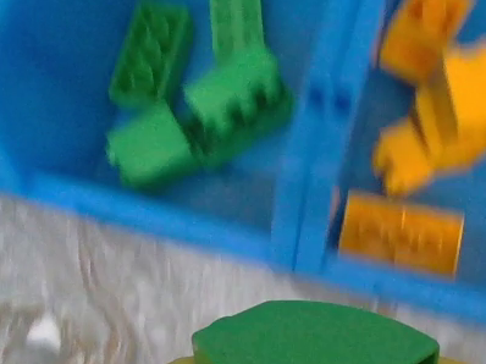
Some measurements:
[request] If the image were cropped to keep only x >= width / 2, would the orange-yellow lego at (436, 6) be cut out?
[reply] no
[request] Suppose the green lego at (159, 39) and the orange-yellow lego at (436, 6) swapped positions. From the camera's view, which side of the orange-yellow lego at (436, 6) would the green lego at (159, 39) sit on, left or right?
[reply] right
